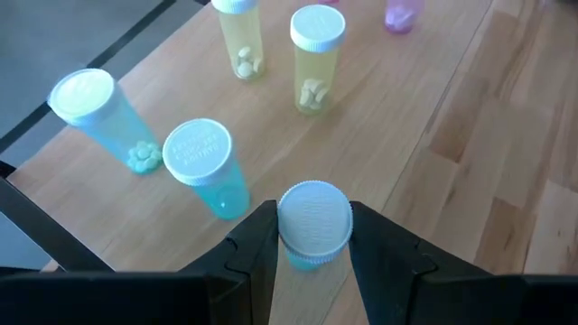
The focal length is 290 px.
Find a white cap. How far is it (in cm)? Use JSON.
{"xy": [318, 21], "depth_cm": 13.8}
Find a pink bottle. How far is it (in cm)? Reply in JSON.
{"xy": [398, 21], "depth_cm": 21.3}
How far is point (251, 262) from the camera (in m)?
0.062
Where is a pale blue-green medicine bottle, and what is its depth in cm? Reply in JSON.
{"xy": [201, 162], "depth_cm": 10.2}
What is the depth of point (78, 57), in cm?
149.5
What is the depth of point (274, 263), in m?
0.088
